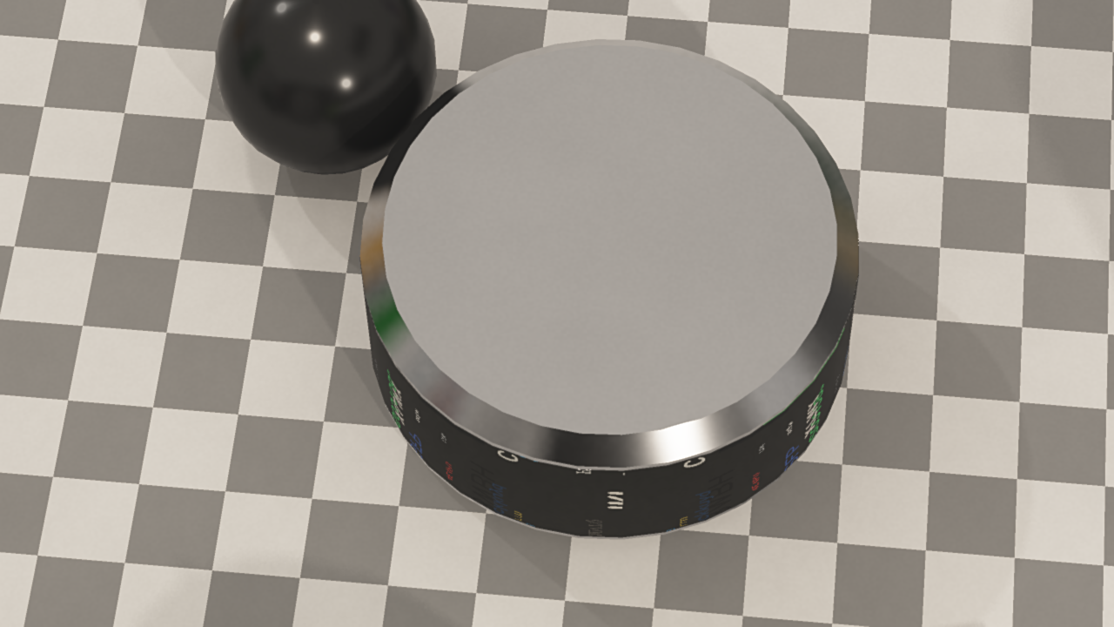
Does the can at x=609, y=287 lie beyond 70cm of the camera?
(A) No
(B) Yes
A
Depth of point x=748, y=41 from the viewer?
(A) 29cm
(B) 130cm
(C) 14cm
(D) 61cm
D
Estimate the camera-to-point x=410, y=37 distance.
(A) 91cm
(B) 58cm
B
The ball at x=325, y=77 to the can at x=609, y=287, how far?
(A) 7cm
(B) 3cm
A
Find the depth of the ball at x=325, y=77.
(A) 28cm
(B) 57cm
B
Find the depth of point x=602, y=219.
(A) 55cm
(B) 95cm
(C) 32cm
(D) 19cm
A
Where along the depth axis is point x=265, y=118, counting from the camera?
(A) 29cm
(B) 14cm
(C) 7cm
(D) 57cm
D
